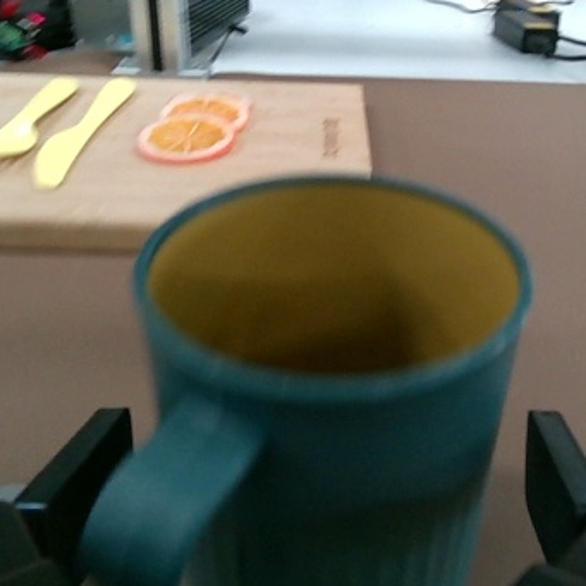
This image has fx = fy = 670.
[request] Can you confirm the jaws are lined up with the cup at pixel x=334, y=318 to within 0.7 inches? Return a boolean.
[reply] false
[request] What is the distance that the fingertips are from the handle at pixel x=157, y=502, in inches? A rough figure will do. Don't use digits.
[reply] three inches
